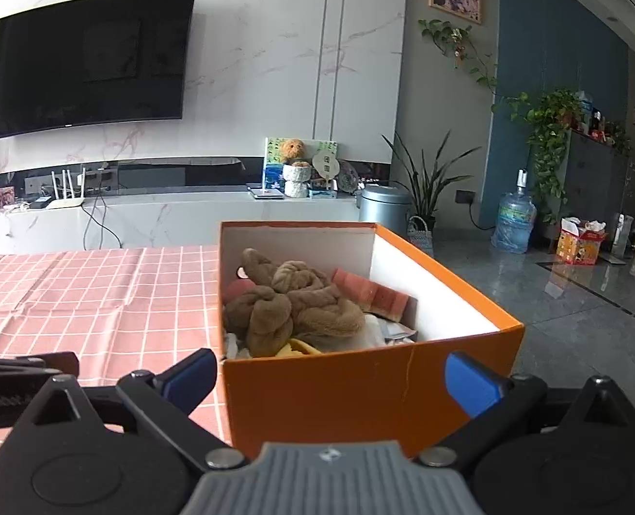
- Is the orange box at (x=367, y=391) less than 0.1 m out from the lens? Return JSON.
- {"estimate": false}
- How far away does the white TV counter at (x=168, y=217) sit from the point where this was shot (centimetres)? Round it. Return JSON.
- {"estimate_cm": 155}
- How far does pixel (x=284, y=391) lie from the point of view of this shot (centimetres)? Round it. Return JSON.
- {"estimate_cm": 19}
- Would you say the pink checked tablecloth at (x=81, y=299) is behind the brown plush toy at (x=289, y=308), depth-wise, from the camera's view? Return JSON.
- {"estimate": true}
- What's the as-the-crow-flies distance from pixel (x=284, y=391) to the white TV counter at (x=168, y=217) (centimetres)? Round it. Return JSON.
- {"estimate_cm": 153}
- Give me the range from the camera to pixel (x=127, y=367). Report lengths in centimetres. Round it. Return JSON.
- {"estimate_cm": 32}
